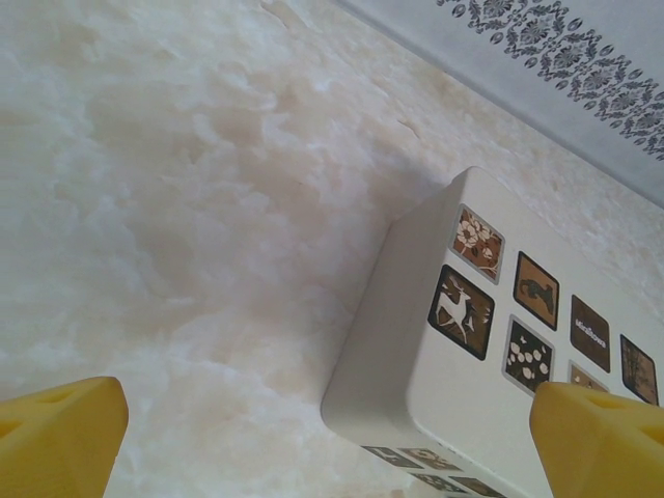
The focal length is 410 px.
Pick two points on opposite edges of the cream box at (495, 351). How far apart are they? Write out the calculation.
Physical span ≈ 19.3 cm
Opposite edges: (397, 467), (580, 254)
Span in pixels = √((580 - 397)² + (467 - 254)²) = 281 px
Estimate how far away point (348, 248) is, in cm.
30.0
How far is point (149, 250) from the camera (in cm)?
22.9
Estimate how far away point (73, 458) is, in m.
0.08
